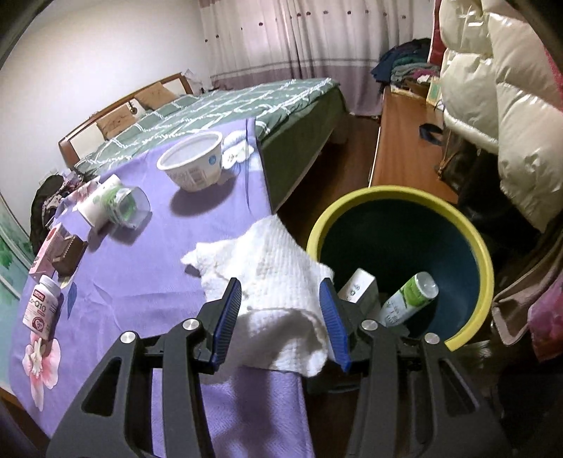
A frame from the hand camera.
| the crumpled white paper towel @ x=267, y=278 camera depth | 147 mm |
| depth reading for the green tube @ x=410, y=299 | 278 mm |
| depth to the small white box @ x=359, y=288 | 284 mm |
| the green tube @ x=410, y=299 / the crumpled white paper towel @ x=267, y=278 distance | 260 mm |
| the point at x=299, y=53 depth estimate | 2091 mm |
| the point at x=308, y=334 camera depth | 121 mm |
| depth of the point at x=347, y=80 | 2085 mm |
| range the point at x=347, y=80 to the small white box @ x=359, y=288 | 2727 mm |
